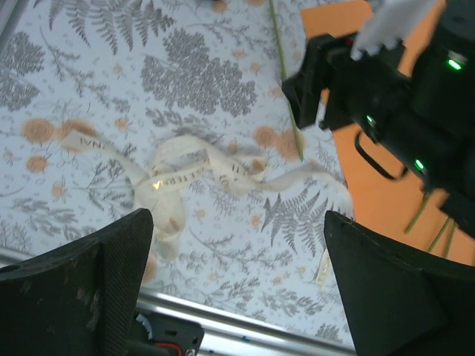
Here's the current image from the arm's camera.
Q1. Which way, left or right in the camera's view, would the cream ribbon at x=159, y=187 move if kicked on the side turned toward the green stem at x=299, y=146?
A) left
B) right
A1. A

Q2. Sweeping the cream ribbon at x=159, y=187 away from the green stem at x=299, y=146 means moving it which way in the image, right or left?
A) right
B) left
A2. B

